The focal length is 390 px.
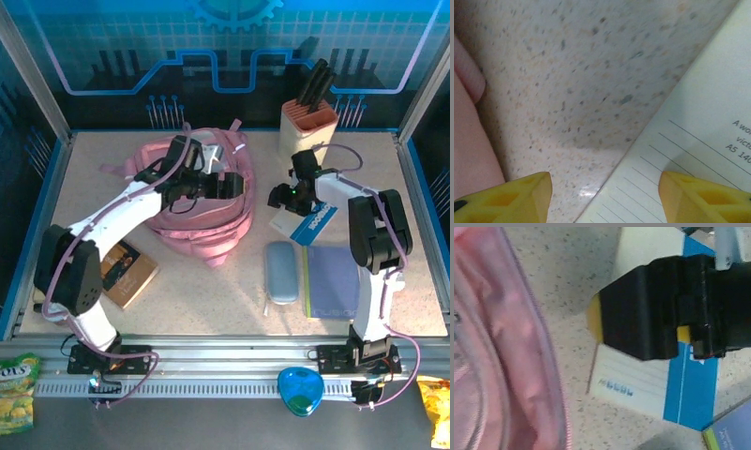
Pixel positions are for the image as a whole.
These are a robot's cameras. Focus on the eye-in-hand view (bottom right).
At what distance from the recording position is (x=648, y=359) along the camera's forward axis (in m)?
0.243

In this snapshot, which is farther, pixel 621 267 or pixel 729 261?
pixel 621 267

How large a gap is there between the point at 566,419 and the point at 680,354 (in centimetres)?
18.0

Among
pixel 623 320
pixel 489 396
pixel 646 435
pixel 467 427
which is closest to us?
pixel 467 427

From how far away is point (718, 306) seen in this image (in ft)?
0.791

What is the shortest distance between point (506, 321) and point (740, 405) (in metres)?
0.268

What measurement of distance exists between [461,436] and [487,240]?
12.7 cm

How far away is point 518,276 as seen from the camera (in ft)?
0.802

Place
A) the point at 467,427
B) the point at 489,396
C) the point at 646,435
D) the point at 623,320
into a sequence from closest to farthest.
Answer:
the point at 467,427
the point at 489,396
the point at 623,320
the point at 646,435

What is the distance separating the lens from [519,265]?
0.822ft

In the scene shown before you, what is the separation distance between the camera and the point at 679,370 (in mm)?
365

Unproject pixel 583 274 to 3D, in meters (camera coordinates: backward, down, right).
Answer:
(-0.332, -0.054, -0.017)

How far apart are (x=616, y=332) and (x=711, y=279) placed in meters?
0.068

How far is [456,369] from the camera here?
7.29 inches

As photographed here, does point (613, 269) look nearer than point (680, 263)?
No

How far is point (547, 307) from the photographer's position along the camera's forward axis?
30.6 centimetres

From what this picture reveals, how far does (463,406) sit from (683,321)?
133 mm

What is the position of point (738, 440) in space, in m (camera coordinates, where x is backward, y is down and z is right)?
(-0.382, 0.100, 0.134)

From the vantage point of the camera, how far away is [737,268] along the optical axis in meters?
0.244

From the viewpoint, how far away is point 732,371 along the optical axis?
40.4cm

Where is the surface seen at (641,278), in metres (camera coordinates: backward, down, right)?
(-0.238, -0.037, 0.023)

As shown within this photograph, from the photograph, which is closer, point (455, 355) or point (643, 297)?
point (455, 355)

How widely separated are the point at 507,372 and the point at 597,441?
0.107 meters
